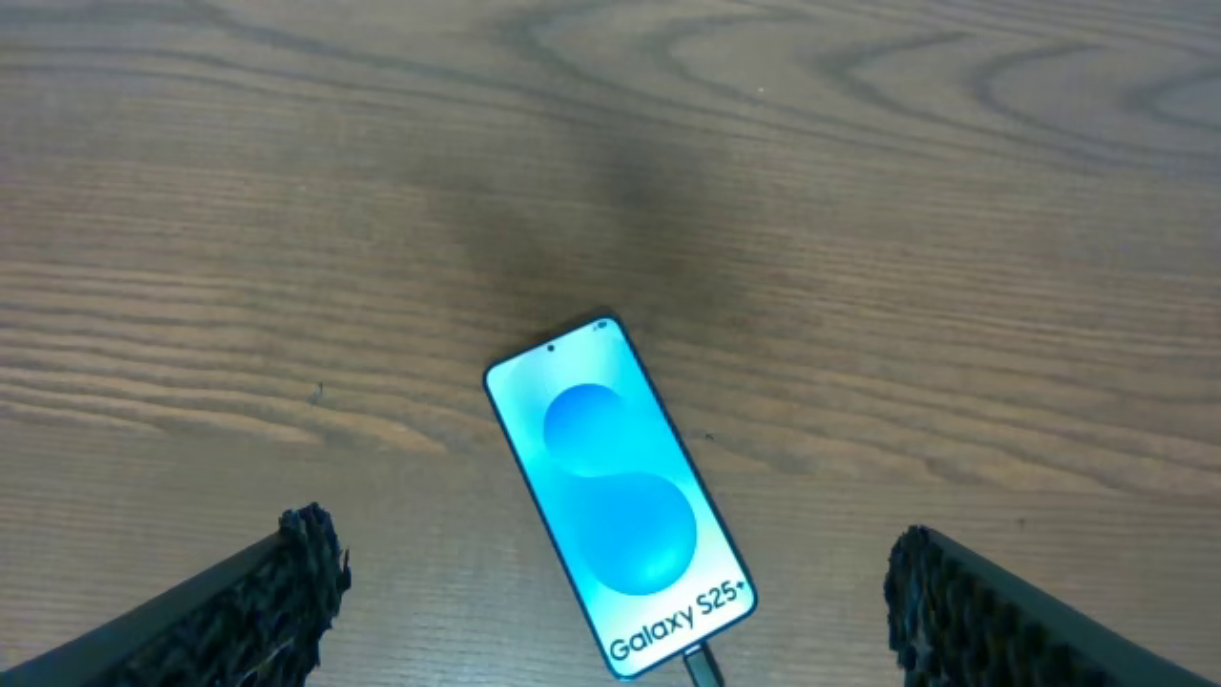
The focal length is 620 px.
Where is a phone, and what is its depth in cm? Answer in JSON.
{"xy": [659, 579], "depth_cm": 28.2}
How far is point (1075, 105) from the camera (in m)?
0.388
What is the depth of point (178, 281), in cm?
31.5
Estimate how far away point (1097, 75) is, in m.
0.396
